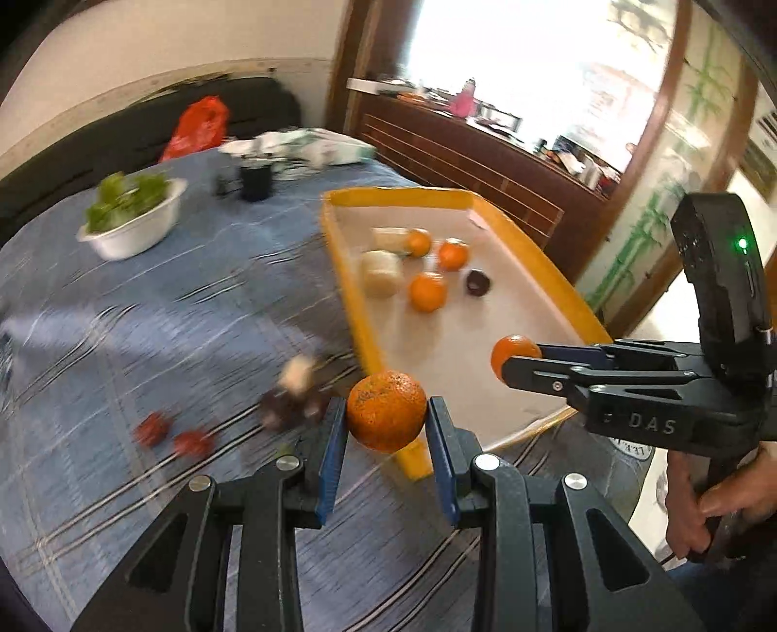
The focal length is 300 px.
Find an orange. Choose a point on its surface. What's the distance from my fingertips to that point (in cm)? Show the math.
Where the fingertips would meet: pixel (386, 405), depth ≈ 13.1 cm
Orange: pixel (387, 411), depth ≈ 10.6 cm
Forward = object depth - fingertip depth = 10.6 - 13.1 = -2.5 cm
Right of the fingertips ≈ 0.0 cm
Down from the fingertips ≈ -0.4 cm
Total distance = sqrt(forward^2 + right^2 + down^2) = sqrt((-2.5)^2 + 0.0^2 + (-0.4)^2) = 2.5 cm
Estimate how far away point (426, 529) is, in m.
0.159
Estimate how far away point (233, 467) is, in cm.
16.2
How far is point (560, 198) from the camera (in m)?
0.728
